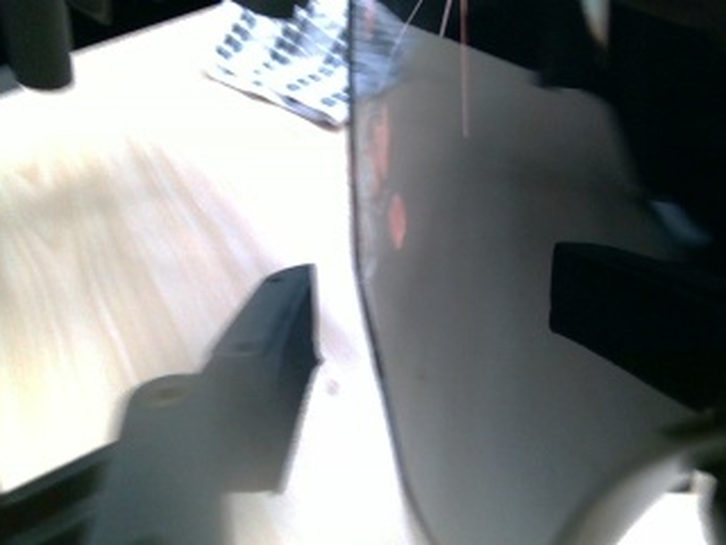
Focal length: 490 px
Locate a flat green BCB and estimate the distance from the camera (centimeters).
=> Not in the image.
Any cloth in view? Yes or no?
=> Yes.
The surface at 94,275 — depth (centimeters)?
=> 25.9
